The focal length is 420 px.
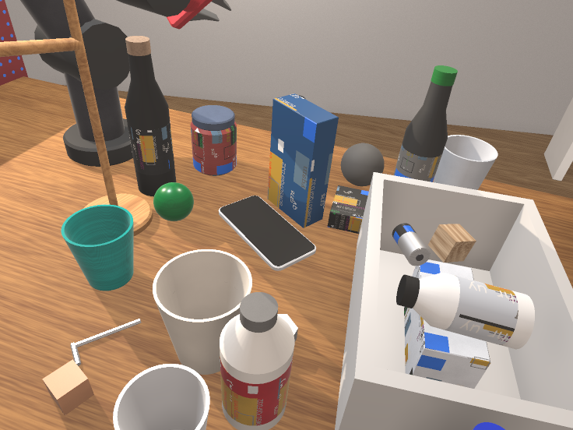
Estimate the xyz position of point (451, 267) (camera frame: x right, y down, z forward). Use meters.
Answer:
(0.188, 0.060, 0.480)

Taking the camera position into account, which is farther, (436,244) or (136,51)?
(136,51)

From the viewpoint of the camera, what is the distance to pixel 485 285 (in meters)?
0.393

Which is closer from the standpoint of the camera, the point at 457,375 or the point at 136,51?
the point at 457,375

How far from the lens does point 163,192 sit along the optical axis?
0.592 metres

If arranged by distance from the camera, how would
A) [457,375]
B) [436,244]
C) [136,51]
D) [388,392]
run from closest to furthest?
[388,392] → [457,375] → [436,244] → [136,51]

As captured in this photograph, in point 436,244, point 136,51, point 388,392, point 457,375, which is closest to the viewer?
point 388,392

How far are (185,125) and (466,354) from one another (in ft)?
2.248

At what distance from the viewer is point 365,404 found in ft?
1.085

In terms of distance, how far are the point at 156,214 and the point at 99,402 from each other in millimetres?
291

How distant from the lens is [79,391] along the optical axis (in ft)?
1.296

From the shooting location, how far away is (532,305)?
38.0cm

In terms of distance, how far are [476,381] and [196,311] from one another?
0.294 metres

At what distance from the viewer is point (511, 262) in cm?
52.1

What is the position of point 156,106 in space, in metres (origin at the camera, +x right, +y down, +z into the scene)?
(-0.181, -0.151, 0.590)

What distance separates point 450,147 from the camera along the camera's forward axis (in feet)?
2.231

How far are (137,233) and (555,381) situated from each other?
1.689 ft

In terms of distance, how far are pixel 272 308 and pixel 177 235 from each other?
1.016 ft

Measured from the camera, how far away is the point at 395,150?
8.948 ft

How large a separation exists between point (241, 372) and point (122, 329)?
0.651 ft

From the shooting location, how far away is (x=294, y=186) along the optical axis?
613 millimetres

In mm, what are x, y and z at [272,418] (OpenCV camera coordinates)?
(-12, 187, 388)
